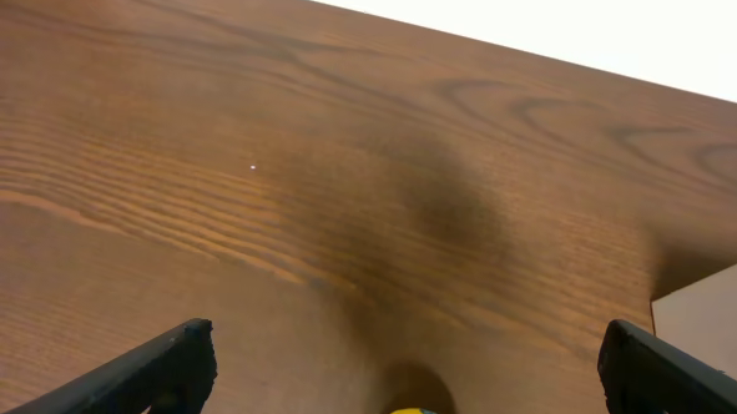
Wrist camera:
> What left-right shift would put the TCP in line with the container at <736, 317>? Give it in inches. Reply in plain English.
Compared with the fingertips, the container at <736, 317> sits off to the side by 8.8 in to the right.
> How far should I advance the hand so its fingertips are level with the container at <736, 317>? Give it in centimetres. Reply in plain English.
Along the gripper's pointing direction, the container at <736, 317> lies ahead of the fingertips by 13.6 cm.
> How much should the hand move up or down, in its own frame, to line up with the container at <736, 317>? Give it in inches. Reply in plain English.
For the arm to point straight at the container at <736, 317>, its up/down shift in the tool frame is 4.6 in down.
